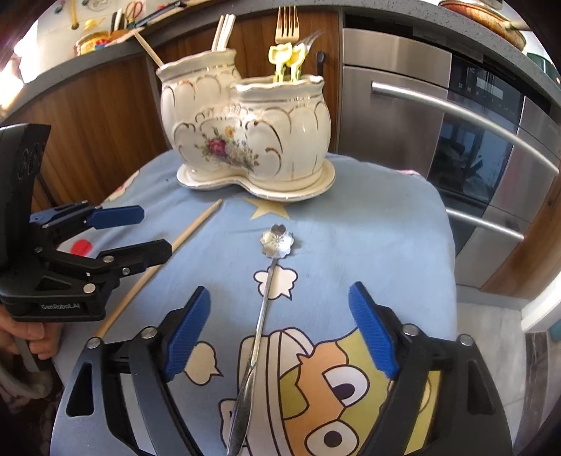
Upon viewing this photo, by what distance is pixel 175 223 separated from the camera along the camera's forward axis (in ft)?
0.666

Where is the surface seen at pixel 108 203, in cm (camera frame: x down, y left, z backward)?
(-4.3, 25.9, -24.6)

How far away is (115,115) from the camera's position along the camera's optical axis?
0.345 meters

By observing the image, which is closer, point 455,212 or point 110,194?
point 455,212

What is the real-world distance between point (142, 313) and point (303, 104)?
0.202 metres

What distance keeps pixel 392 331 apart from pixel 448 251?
0.474 feet

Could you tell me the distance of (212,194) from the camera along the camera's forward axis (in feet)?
0.764

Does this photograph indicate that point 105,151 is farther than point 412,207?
Yes

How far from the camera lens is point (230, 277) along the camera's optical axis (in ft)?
0.520

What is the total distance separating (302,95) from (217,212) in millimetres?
137

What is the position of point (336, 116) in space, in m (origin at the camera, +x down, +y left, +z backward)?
(-0.222, -0.107, -0.363)

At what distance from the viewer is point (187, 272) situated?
16.2 centimetres

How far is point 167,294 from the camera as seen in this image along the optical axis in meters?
0.147

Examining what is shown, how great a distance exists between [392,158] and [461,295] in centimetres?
59.7

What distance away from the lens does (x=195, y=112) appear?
158 mm

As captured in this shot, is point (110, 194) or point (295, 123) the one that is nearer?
point (295, 123)

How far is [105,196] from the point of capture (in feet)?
1.276

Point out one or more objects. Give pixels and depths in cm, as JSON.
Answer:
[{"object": "steel oven", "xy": [438, 134], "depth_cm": 29.9}, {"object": "white floral ceramic utensil holder", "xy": [245, 129], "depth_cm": 15.4}, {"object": "silver flower-shaped spoon", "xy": [263, 309], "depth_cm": 13.8}, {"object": "wooden chopstick", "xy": [136, 289], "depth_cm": 14.8}]
